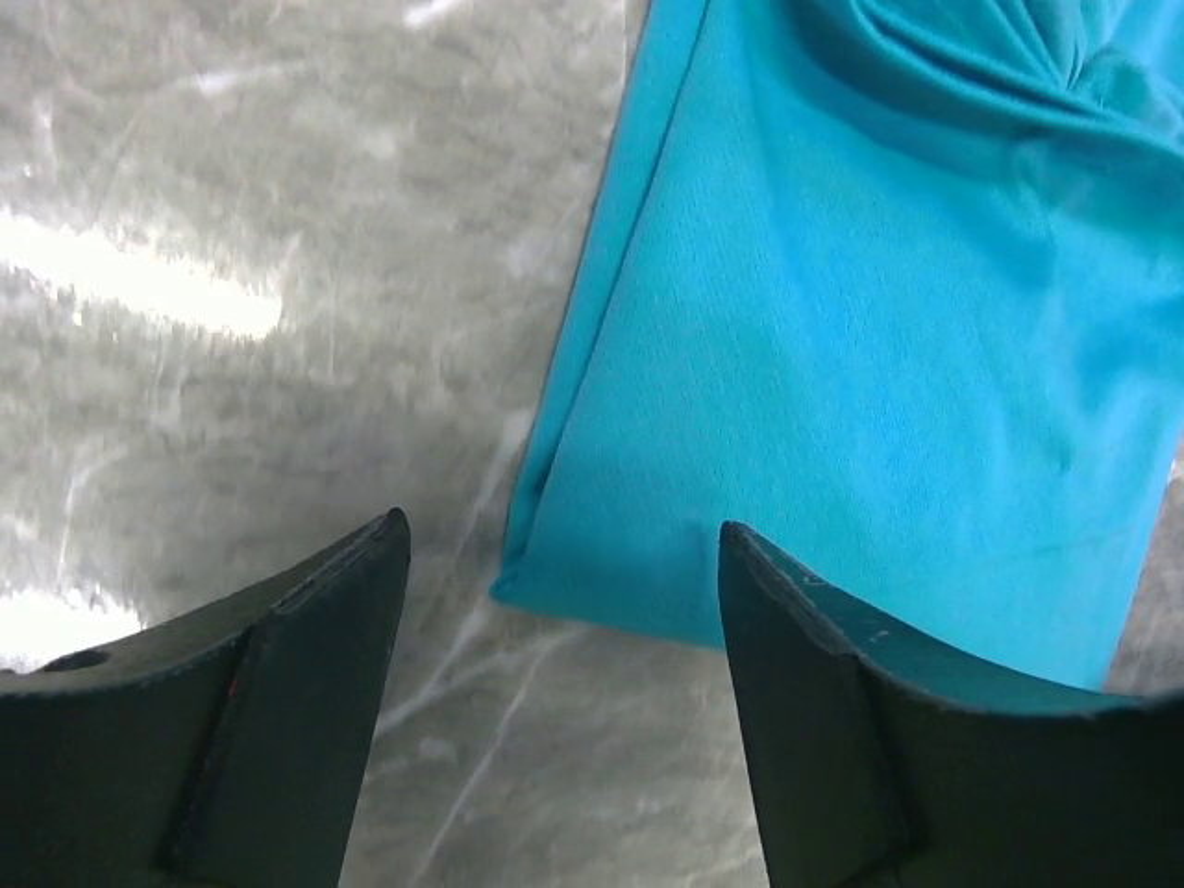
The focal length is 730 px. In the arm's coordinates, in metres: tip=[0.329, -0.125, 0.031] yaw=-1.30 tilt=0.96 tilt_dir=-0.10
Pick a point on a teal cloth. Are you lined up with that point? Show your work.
Teal cloth: at (874, 332)
Where the gripper would land if lowered straight down: (534, 527)
Gap right in the picture ≈ 0.090 m
Gap up in the picture ≈ 0.050 m
Picture right, in the arm's axes = (cos(yaw), sin(yaw)) = (cos(-1.30), sin(-1.30)) = (0.267, -0.964)
Picture up, in the arm's axes = (-sin(yaw), cos(yaw)) = (0.964, 0.267)
Move = gap right × picture right + gap up × picture up = 0.090 × (0.267, -0.964) + 0.050 × (0.964, 0.267) = (0.072, -0.073) m
New position = tip + move = (0.329, -0.125) + (0.072, -0.073) = (0.401, -0.198) m
Distance to move = √(0.072² + (-0.073)²) = 0.103 m
Lined up (within 0.02 m)? 0.103 ≥ 0.02, so no
